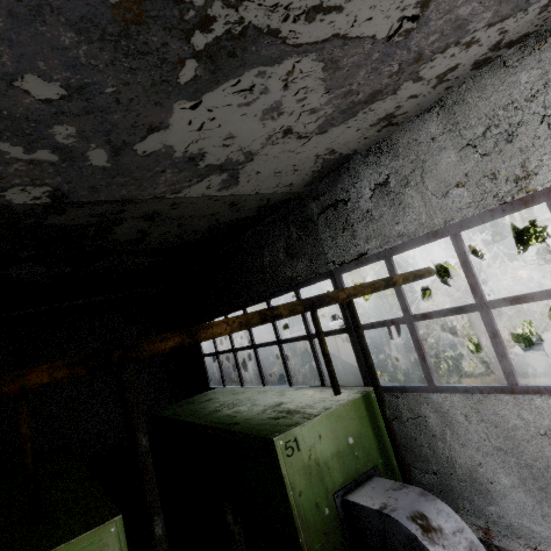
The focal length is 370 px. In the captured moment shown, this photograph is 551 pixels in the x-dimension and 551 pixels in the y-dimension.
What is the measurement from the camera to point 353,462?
566cm

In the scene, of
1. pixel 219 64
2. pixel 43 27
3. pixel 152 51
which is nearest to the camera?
pixel 43 27

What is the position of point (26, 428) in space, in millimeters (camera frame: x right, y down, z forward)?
(-2912, 1762, 4367)

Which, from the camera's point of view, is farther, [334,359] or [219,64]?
[334,359]

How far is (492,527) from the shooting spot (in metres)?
6.14

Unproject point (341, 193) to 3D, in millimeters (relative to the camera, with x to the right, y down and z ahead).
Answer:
(1281, -1641, 7295)

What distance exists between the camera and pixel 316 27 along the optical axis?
3270mm

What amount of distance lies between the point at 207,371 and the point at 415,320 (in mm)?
9388

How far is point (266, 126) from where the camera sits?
4.79 metres

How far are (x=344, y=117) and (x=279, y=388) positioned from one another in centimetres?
569

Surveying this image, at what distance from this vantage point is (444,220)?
18.9 feet

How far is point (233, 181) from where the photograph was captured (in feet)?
20.9

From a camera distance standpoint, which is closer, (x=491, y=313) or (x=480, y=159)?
(x=480, y=159)

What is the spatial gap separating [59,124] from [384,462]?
20.5 feet

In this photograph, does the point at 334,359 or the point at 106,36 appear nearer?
the point at 106,36

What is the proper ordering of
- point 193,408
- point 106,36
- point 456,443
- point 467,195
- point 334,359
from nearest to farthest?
1. point 106,36
2. point 467,195
3. point 456,443
4. point 193,408
5. point 334,359

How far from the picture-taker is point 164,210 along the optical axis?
22.3 feet

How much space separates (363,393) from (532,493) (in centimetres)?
247

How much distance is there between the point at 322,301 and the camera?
3475 mm

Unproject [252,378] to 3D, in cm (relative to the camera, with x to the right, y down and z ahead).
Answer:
(-127, 538, 2037)

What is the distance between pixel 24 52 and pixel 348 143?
474 cm

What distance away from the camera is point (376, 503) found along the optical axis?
16.5ft

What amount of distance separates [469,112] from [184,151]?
4010 millimetres
